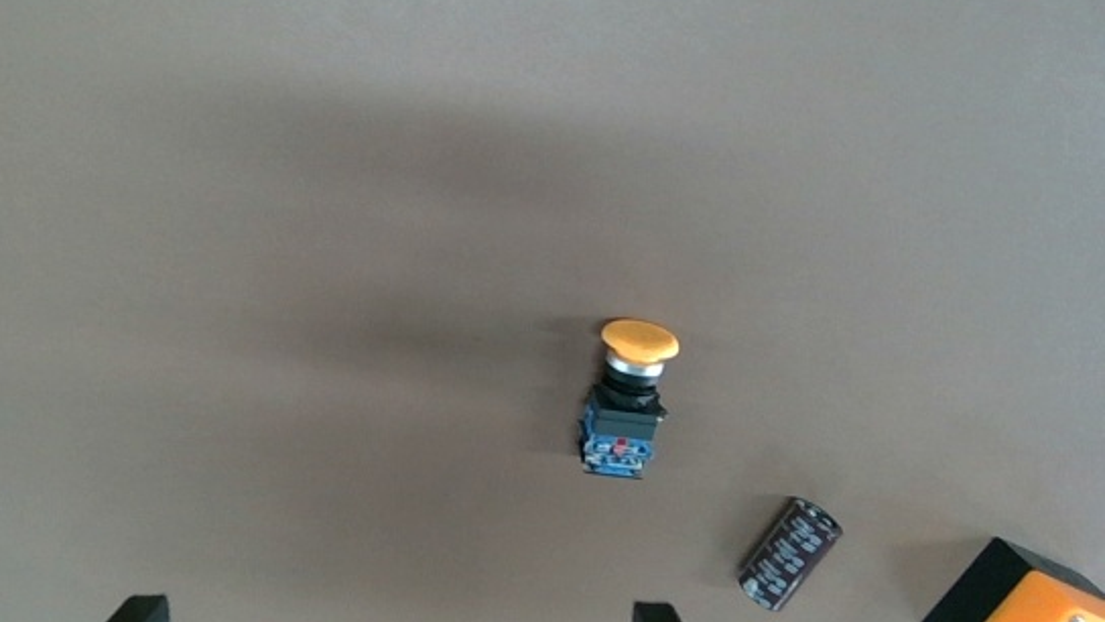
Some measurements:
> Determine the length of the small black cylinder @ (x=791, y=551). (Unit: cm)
6.5
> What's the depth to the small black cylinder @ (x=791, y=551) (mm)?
440
